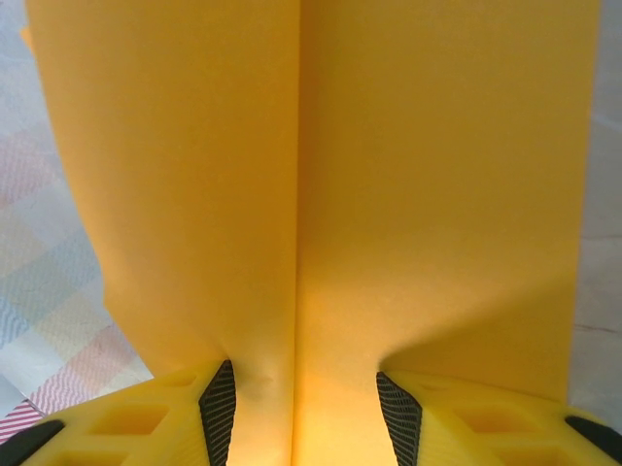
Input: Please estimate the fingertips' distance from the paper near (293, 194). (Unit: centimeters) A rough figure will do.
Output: 5 centimeters.
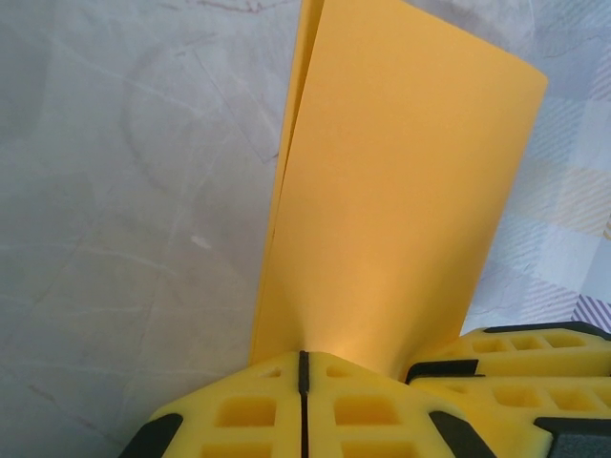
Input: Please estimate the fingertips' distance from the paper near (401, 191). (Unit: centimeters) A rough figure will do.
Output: 5 centimeters.
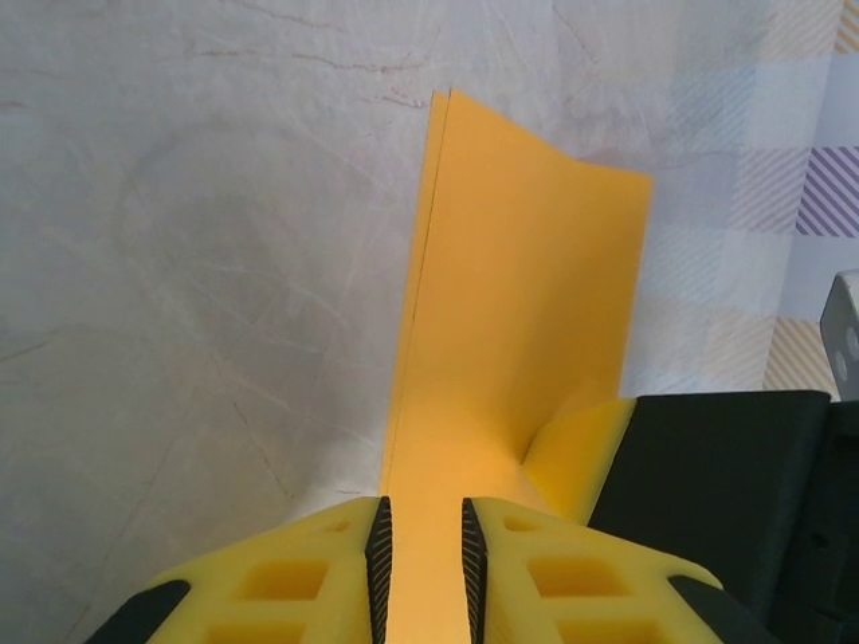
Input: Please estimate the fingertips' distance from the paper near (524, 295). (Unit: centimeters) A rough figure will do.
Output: 7 centimeters.
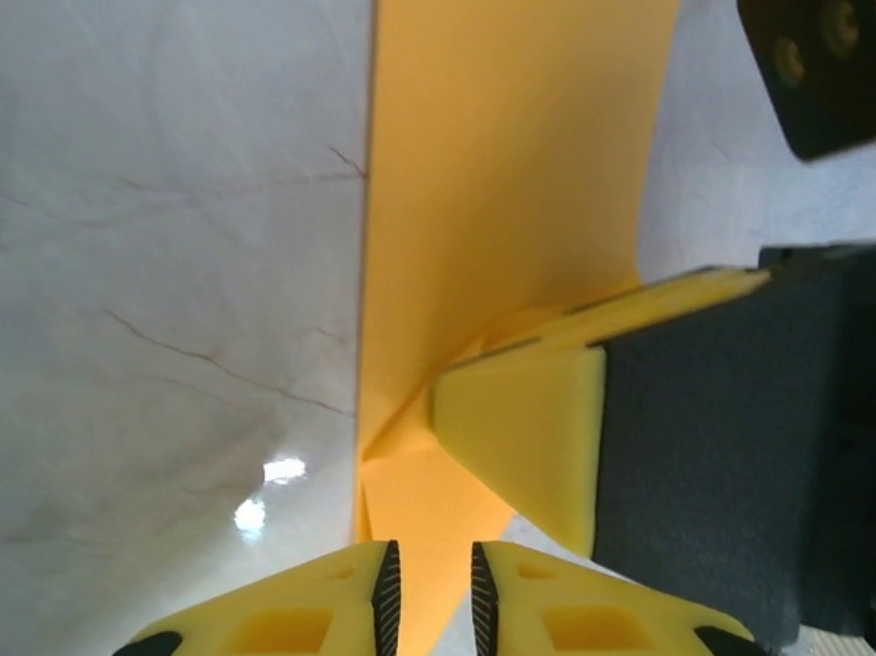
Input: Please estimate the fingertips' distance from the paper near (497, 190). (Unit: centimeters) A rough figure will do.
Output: 8 centimeters.
